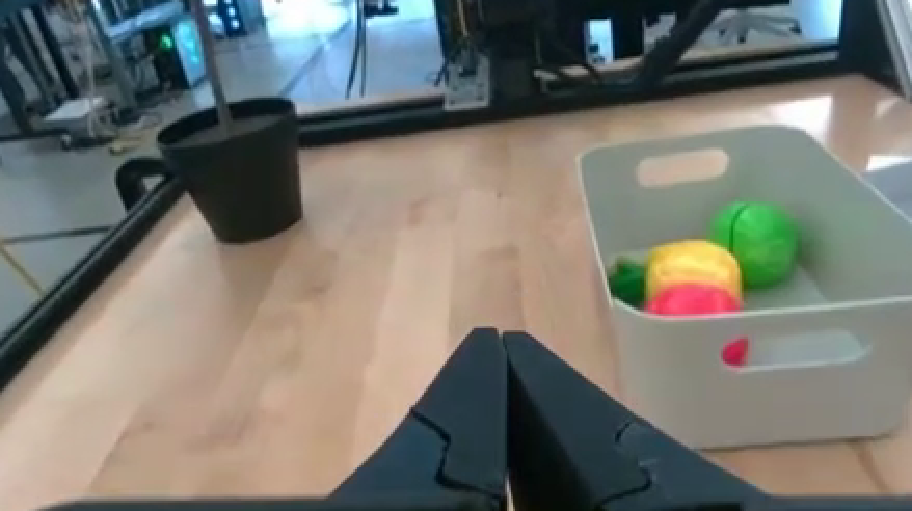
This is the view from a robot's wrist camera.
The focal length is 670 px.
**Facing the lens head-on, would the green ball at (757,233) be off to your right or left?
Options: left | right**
left

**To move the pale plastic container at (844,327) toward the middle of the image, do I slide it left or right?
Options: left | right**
left

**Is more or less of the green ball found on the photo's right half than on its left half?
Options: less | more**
more

